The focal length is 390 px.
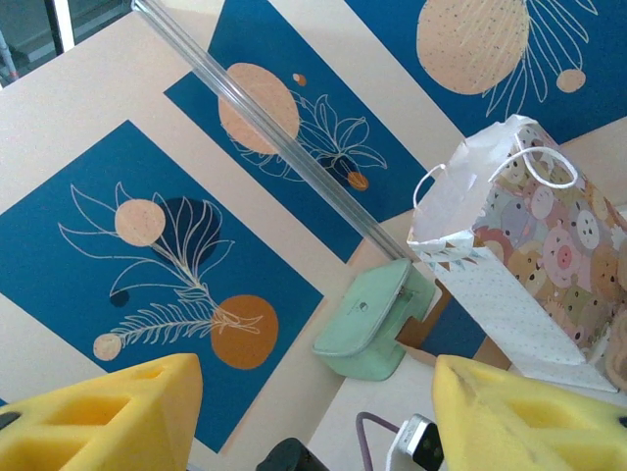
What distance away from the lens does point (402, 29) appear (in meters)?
0.632

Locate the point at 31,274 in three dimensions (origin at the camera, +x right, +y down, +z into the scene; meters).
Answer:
(-0.517, 0.071, 0.705)

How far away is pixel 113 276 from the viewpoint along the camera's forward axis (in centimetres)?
76.4

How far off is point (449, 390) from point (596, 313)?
42.7 cm

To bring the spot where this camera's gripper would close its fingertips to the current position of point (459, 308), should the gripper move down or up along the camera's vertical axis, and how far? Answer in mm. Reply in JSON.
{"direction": "down", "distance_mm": 103}

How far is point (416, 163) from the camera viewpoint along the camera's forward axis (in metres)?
0.823

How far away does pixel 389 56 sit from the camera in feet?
2.230

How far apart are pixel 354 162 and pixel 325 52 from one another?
10.46 inches

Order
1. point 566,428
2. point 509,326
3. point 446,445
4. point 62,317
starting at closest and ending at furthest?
point 566,428
point 446,445
point 509,326
point 62,317

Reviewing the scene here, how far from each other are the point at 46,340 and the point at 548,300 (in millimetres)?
793

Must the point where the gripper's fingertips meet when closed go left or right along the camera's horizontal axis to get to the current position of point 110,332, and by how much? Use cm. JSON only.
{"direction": "left", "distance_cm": 39.1}

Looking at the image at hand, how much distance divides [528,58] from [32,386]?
3.178 ft

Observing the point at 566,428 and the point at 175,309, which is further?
the point at 175,309

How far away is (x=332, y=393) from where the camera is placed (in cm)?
91.3

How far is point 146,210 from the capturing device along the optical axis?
2.694 feet

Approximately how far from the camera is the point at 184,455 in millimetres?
86

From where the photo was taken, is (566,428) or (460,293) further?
(460,293)

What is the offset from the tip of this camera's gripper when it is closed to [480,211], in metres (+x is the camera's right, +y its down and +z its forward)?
(0.161, -0.057, 0.276)

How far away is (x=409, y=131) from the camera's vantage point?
2.536 ft

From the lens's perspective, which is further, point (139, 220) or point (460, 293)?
point (139, 220)

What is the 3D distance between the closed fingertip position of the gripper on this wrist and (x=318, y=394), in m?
0.872

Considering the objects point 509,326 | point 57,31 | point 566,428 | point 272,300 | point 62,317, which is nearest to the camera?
point 566,428

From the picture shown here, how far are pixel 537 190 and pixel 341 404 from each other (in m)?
0.594

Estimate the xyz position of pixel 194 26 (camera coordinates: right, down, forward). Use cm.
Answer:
(-27.4, -49.0, 89.3)

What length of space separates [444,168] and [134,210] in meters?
0.627

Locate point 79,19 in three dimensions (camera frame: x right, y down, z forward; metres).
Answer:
(-1.921, -1.792, 3.160)

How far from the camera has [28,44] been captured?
110.59 inches
